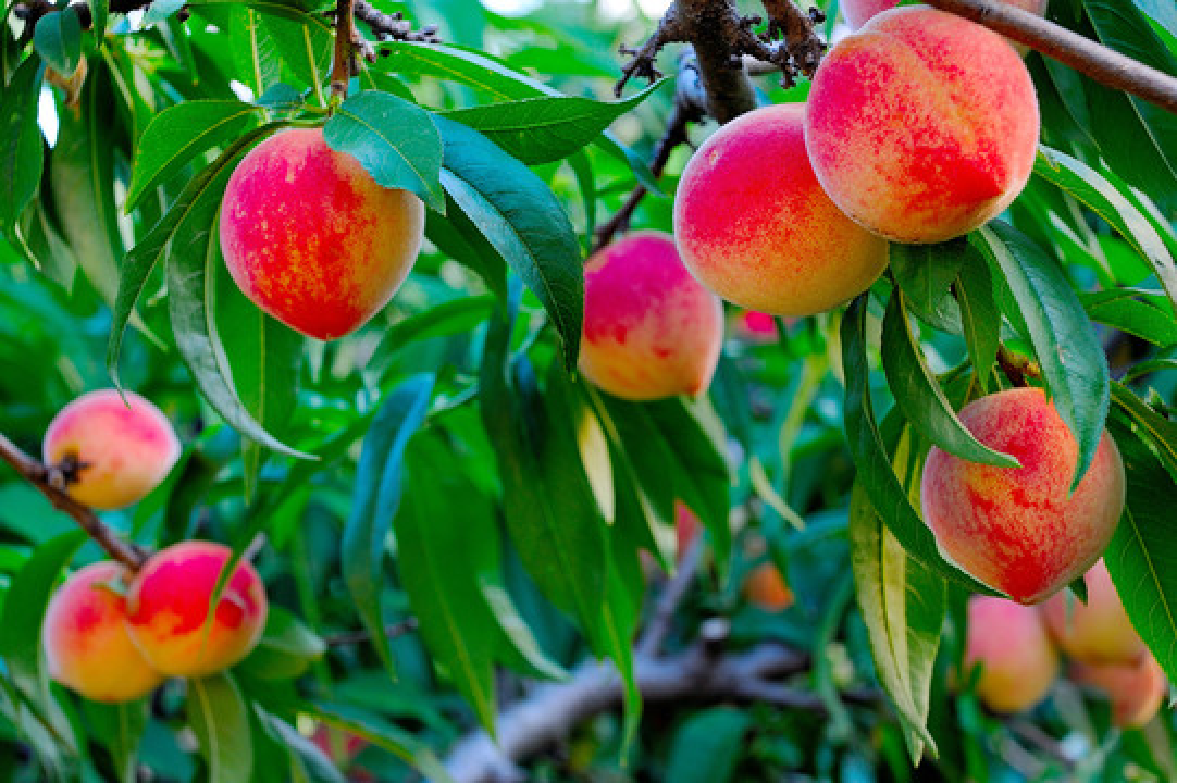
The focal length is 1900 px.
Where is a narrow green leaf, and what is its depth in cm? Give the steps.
Position in the image: (379, 501)
Edges: (381, 660), (401, 383)
Size in pixels = sqrt((401 - 381)^2 + (660 - 383)^2) = 278 px
Physical size: about 11.8 cm
Depth = focal length * physical size / size in pixels = 1900 * 11.8 / 278 = 80.6 cm
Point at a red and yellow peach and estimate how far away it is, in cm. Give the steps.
Position in the image: (921, 125)
Edges: (845, 38), (997, 214)
Size in pixels = sqrt((997 - 845)^2 + (214 - 38)^2) = 233 px
Physical size: about 6.8 cm
Depth = focal length * physical size / size in pixels = 1900 * 6.8 / 233 = 55.5 cm
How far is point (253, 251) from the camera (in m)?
0.608
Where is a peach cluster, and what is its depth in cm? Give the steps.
Position in the image: (151, 623)
Edges: (44, 649), (264, 592)
Size in pixels = sqrt((264 - 44)^2 + (649 - 592)^2) = 227 px
Physical size: about 10.3 cm
Depth = focal length * physical size / size in pixels = 1900 * 10.3 / 227 = 86.2 cm
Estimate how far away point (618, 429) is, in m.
0.885
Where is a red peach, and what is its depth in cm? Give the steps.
Position in the image: (769, 220)
Edges: (708, 140), (834, 305)
Size in pixels = sqrt((834 - 708)^2 + (305 - 140)^2) = 208 px
Physical size: about 6.7 cm
Depth = focal length * physical size / size in pixels = 1900 * 6.7 / 208 = 61.2 cm
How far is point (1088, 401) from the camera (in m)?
0.549
